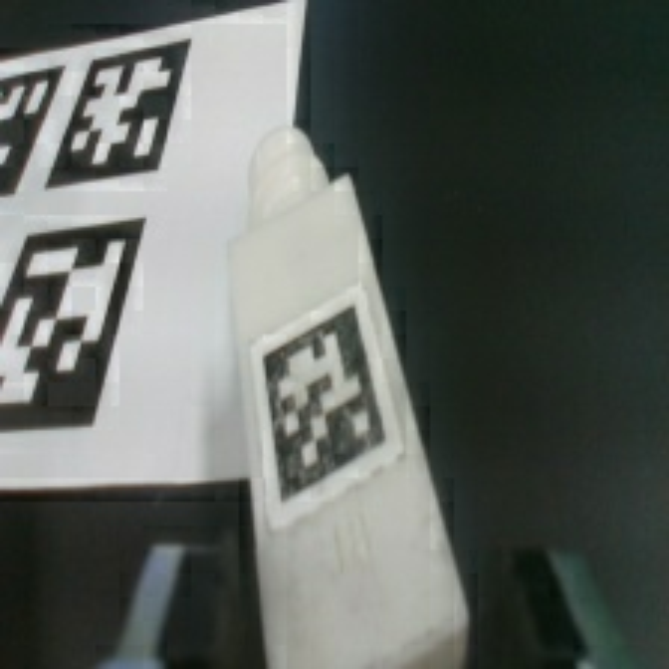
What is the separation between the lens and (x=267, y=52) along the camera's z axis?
18.9cm

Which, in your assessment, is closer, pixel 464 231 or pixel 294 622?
pixel 294 622

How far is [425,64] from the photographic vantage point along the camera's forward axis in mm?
169

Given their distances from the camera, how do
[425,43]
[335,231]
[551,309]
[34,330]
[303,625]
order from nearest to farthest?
1. [303,625]
2. [335,231]
3. [551,309]
4. [34,330]
5. [425,43]

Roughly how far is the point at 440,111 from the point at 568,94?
0.040 metres

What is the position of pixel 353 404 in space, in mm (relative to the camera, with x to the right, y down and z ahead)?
(3, 8, 85)

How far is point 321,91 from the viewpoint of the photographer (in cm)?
17.4

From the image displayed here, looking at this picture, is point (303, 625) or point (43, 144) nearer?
point (303, 625)

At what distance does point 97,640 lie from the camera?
11.1cm

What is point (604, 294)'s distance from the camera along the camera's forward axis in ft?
0.400

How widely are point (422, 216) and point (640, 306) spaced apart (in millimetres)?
58

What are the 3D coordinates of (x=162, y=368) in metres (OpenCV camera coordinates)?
(-0.051, 0.006, 0.138)

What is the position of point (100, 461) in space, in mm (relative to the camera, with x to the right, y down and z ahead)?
(-65, 20, 129)

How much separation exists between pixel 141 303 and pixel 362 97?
8.4cm

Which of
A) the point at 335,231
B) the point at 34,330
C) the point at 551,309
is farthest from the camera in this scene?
the point at 34,330

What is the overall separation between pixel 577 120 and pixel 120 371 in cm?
14.5

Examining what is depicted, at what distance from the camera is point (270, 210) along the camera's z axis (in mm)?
115

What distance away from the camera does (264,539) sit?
0.079 meters

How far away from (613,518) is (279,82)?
136mm

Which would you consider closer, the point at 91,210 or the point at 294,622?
the point at 294,622

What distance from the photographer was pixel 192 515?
0.119 metres

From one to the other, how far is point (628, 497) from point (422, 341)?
0.165 feet

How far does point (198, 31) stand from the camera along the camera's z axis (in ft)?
0.667
